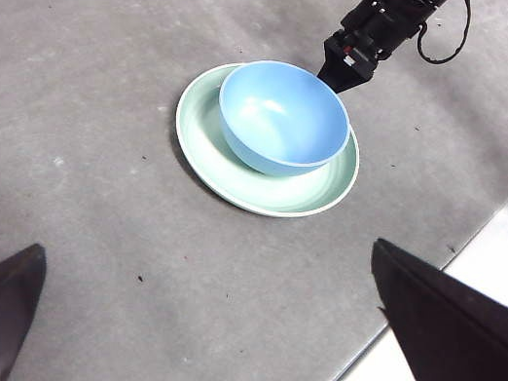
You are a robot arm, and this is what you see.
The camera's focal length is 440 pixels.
Hey, the gripper's getting a bit close to the green plate at (310,193) — which way should it scoot sideways to back off?
Answer:
Left.
Is the blue bowl at (284,120) close enough for the gripper's fingertips, given they can travel 30 centimeters at most?
Answer:
Nope.
With respect to the green plate at (310,193), does the blue bowl at (284,120) appear down or up in the frame?
Answer:
Up.
